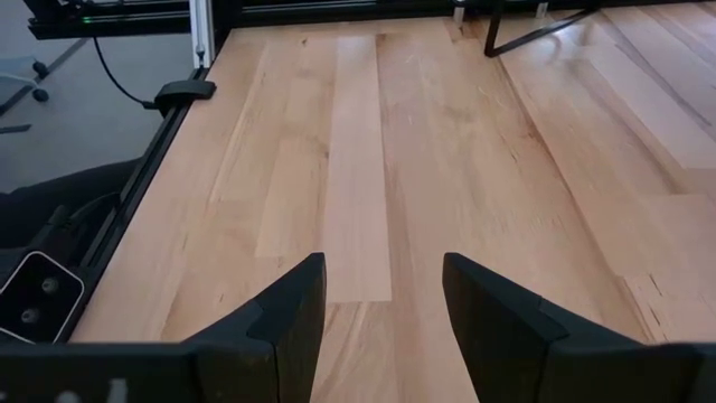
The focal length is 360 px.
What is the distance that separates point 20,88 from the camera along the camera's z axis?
2280 millimetres

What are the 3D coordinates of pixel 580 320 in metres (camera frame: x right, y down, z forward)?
(0.041, 0.021, 0.066)

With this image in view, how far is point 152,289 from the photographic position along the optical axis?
233 mm

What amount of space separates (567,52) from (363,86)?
0.780ft

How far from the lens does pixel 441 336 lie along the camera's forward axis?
0.664 feet

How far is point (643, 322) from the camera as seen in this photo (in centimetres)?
20.1

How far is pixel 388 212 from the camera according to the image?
0.264 metres

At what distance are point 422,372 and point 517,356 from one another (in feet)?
0.446

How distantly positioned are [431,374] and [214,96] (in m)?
0.338

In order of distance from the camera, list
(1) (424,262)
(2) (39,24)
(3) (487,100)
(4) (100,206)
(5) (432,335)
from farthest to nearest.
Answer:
(2) (39,24) → (3) (487,100) → (4) (100,206) → (1) (424,262) → (5) (432,335)

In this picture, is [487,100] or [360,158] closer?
[360,158]

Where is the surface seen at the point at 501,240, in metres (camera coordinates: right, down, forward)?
(0.098, 0.024, 0.243)

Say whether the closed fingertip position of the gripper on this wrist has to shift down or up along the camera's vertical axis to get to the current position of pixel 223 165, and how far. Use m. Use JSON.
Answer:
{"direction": "up", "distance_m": 0.052}

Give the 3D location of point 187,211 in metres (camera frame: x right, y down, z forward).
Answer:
(-0.128, 0.005, 0.276)

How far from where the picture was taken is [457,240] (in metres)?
0.245

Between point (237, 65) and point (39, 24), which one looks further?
point (39, 24)

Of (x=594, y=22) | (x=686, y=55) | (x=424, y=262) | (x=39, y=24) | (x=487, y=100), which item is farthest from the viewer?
(x=39, y=24)

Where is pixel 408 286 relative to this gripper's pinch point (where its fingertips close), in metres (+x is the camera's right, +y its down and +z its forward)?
(0.022, 0.032, 0.115)

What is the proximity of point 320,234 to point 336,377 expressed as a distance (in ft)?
0.315

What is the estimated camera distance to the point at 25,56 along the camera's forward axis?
256.4 centimetres

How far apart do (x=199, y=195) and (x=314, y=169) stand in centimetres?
9.3

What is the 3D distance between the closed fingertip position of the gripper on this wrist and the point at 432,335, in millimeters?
114

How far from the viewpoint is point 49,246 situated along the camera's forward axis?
21.3cm

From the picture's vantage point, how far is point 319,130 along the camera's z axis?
33.4 centimetres

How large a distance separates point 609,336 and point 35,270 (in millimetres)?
255

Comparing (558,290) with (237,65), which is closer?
(558,290)

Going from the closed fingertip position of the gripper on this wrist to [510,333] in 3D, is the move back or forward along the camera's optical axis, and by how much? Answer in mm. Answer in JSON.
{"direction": "back", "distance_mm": 39}
